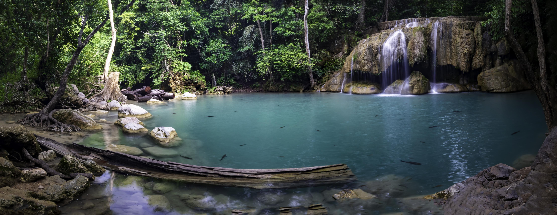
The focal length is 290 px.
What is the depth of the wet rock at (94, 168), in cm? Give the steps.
Endpoints: (86, 160), (102, 174)
Physical span ≈ 31.0 cm
Span in the image = √((102 − 86)² + (174 − 160)²) = 21 px
Depth = focal length × physical span ÷ span in the image = 290 × 31.0 ÷ 21 = 428.1 cm
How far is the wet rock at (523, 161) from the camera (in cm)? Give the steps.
Endpoints: (512, 164), (535, 157)
Physical span ≈ 37.5 cm
Span in the image = √((535 − 512)² + (164 − 157)²) = 24 px
Depth = focal length × physical span ÷ span in the image = 290 × 37.5 ÷ 24 = 453.1 cm
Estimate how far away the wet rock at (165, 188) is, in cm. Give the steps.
Endpoints: (152, 188), (175, 187)
Physical span ≈ 31.3 cm
Span in the image = √((175 − 152)² + (188 − 187)²) = 23 px
Depth = focal length × physical span ÷ span in the image = 290 × 31.3 ÷ 23 = 394.7 cm
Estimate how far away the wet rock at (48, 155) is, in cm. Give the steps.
Endpoints: (38, 158), (55, 153)
Physical span ≈ 29.8 cm
Span in the image = √((55 − 38)² + (158 − 153)²) = 18 px
Depth = focal length × physical span ÷ span in the image = 290 × 29.8 ÷ 18 = 480.1 cm
